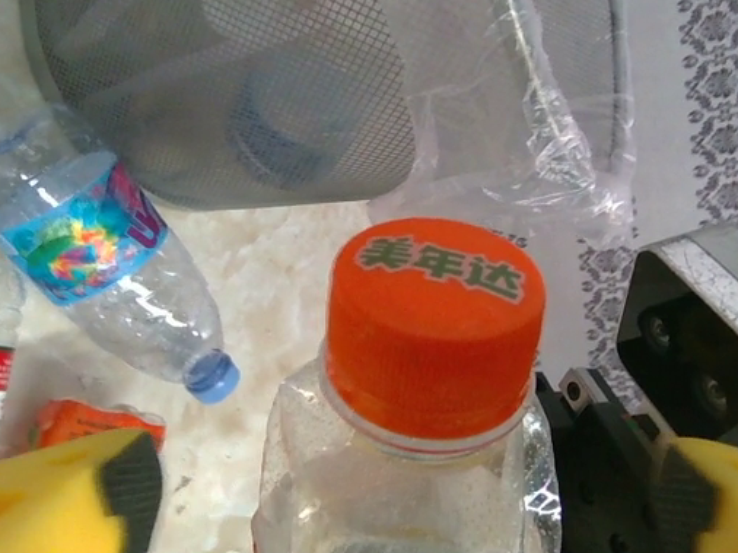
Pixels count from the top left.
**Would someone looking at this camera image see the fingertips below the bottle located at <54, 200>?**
yes

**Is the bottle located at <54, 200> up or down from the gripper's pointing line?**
down

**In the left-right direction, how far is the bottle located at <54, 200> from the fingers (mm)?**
160 millimeters to the left

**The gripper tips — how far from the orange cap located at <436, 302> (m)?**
0.037 meters

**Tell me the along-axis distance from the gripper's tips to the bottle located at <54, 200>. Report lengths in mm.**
172 millimeters

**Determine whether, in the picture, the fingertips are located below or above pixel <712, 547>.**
above

